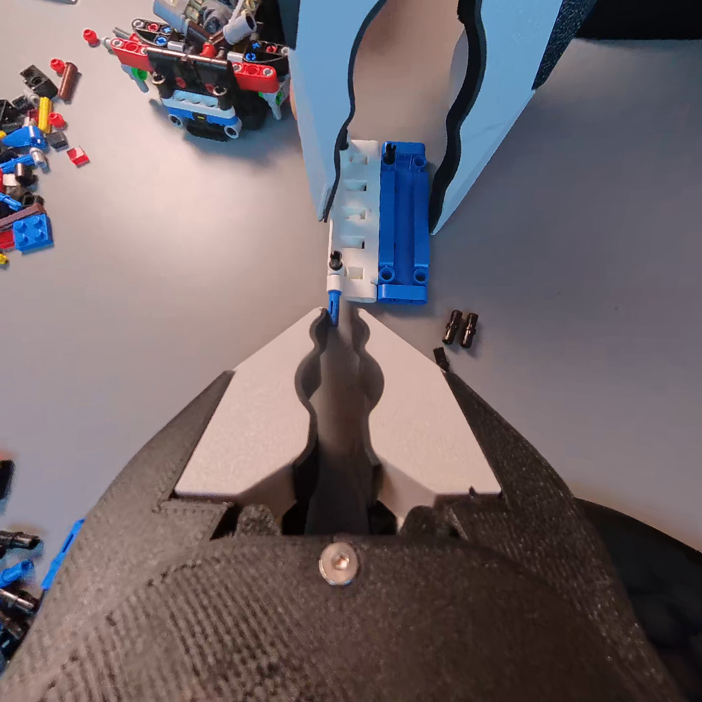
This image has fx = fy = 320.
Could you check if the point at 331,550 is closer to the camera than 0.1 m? Yep
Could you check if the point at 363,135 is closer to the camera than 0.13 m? Nope
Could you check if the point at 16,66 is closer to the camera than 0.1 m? Nope
